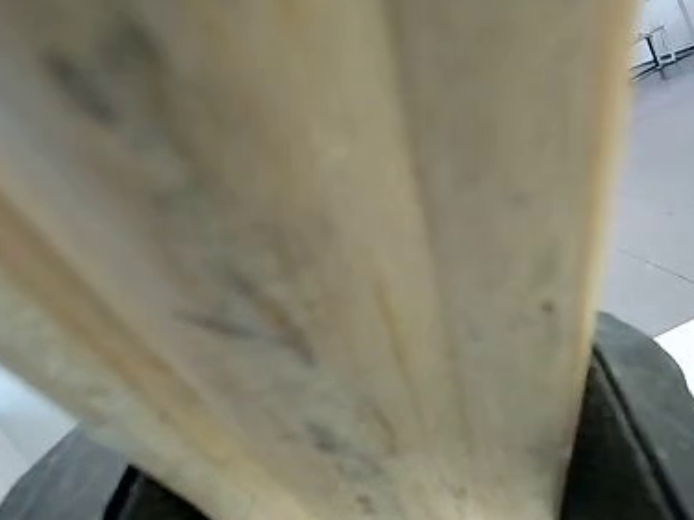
From the camera's viewpoint, is the spot at (x=491, y=97) closer in than the spot at (x=589, y=419)? Yes or no?
yes
please estimate depth for the spot at (x=546, y=491)
(Unit: meters)
0.067 m
If you stretched a string from the spot at (x=624, y=380) straight to the spot at (x=546, y=491), how long would it be (meters)?
0.018 m
Based on this photo, what's the distance between the spot at (x=491, y=97) and the spot at (x=589, y=419) (meters)?
0.043 m
